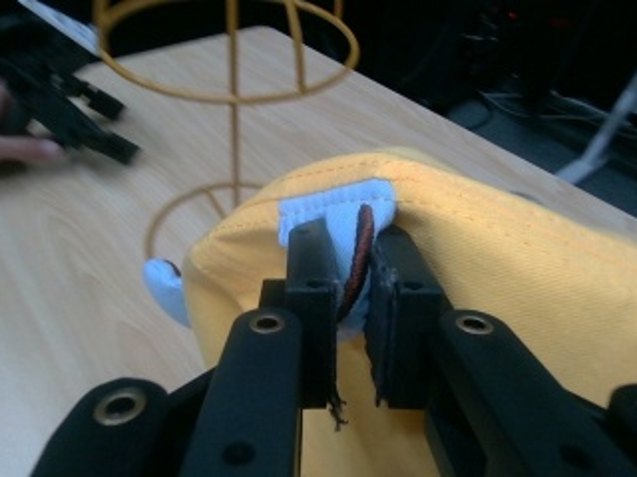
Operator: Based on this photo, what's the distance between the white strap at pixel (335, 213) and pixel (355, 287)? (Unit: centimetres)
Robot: 2.1
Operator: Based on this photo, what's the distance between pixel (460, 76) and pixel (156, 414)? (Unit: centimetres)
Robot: 198.4
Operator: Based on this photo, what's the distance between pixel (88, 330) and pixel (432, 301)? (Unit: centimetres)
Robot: 30.5
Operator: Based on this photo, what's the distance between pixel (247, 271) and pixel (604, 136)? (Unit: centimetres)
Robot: 177.6
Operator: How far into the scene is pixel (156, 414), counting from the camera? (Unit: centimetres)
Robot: 5.5
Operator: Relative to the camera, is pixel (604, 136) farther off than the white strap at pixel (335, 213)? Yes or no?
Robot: yes
